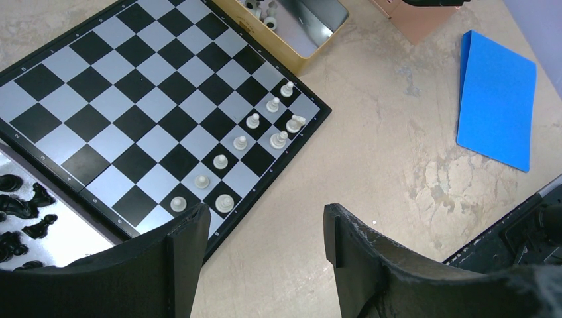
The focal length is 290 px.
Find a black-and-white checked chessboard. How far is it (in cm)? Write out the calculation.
Pixel: (129, 101)
Edges: (64, 34), (258, 197)
Apparent size = √((258 − 64)² + (197 − 34)²) = 253 px
True size ≈ 28.0 cm
Distance from the camera = focal length × true size ÷ apparent size = 290 × 28.0 ÷ 253 = 32.1 cm
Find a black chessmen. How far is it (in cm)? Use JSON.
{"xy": [36, 231], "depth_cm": 26.5}
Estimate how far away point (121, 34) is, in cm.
32.8
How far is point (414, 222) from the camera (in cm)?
40.5
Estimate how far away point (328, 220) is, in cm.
14.8
